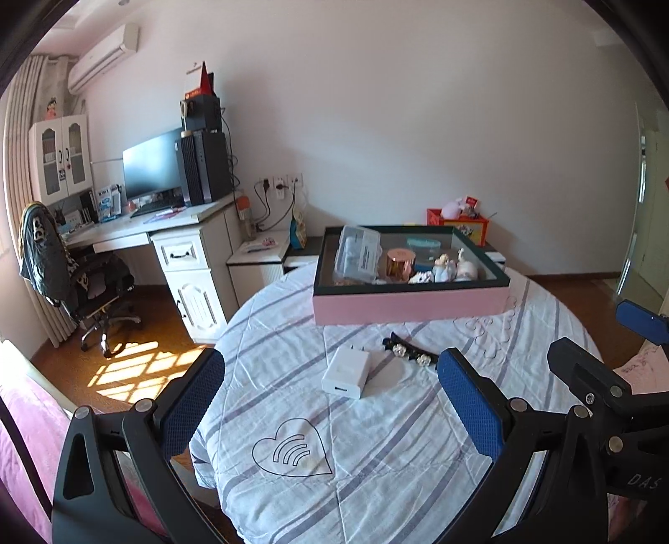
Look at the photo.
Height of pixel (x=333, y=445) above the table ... 0 millimetres
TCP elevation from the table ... 122 millimetres
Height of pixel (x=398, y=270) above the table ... 32 millimetres
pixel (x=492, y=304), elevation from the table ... 18 millimetres
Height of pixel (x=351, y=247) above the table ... 74 millimetres
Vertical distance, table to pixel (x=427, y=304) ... 24 millimetres
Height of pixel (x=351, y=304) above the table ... 28 millimetres
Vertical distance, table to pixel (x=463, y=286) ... 49 millimetres
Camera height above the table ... 214 millimetres
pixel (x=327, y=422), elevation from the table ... 0 millimetres
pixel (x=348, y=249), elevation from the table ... 72 millimetres
